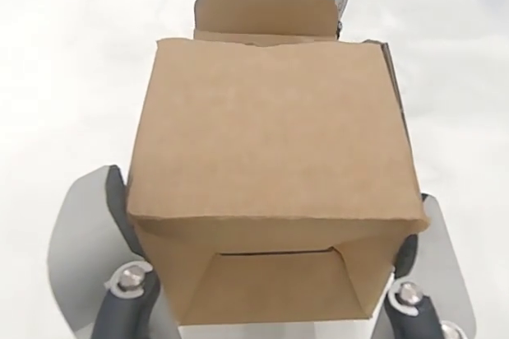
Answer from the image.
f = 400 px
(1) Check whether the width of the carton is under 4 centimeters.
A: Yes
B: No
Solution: B: No
